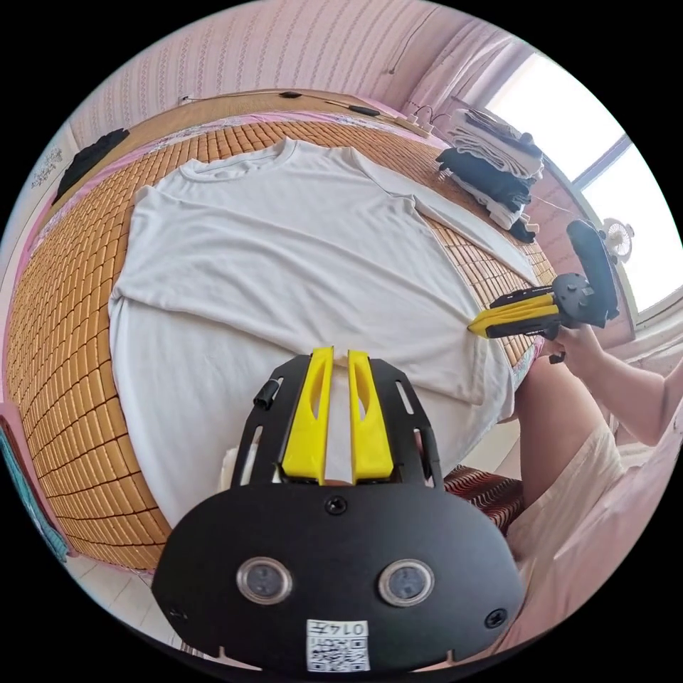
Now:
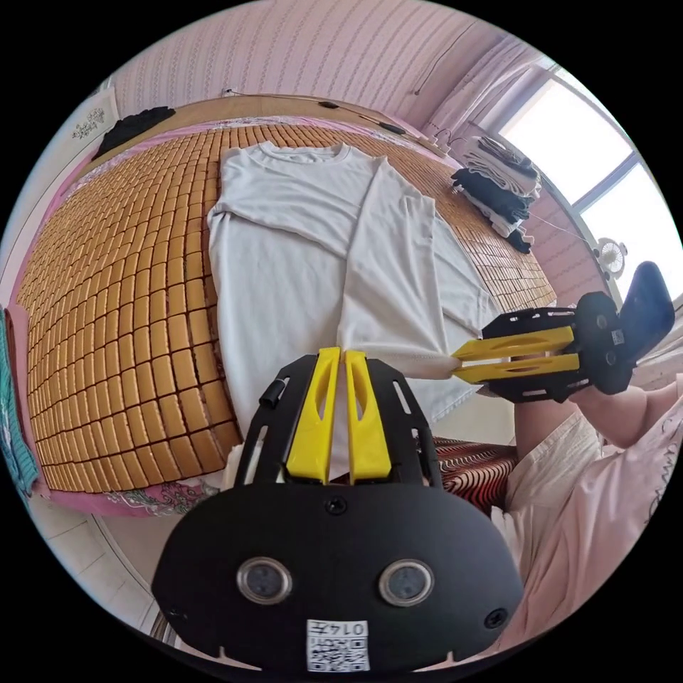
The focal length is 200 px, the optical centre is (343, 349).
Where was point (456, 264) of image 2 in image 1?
[444, 293]
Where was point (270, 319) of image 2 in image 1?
[185, 447]
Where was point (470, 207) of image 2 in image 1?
[462, 195]
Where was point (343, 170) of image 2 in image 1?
[284, 175]
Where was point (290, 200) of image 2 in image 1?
[200, 251]
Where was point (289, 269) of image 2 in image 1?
[193, 376]
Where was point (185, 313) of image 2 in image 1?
[115, 439]
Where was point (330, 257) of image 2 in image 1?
[244, 342]
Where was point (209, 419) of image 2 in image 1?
[165, 535]
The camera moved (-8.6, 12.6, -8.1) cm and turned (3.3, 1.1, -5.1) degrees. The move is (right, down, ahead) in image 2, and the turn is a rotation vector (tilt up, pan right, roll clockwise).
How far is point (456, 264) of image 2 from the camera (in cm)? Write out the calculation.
Match in image 1: (444, 293)
Lens distortion: too large to triangulate
Depth ≈ 36.8 cm
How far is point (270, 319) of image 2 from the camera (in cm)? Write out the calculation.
Match in image 1: (185, 447)
Lens distortion: too large to triangulate
Depth ≈ 22.0 cm
